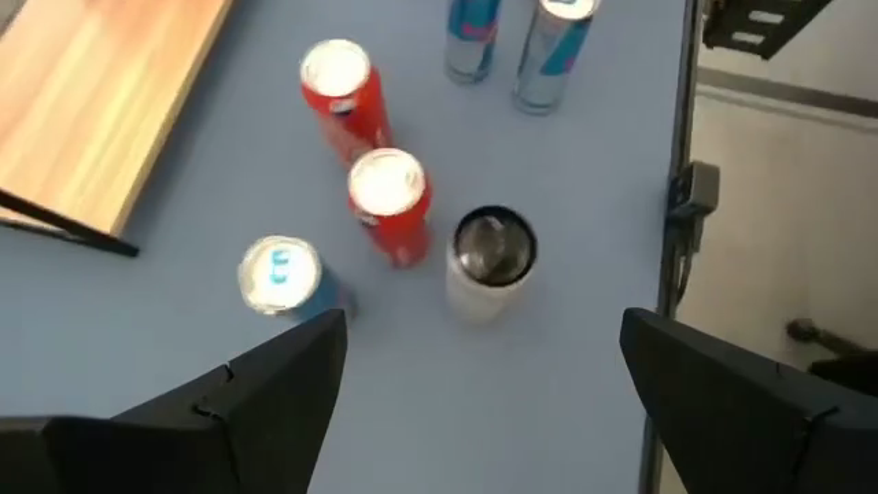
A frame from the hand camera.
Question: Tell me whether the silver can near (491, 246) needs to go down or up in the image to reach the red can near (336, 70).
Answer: Up

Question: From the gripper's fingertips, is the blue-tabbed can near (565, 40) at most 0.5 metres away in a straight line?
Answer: Yes

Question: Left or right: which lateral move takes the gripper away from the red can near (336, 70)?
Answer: Right

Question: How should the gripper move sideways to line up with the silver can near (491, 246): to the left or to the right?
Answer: Right

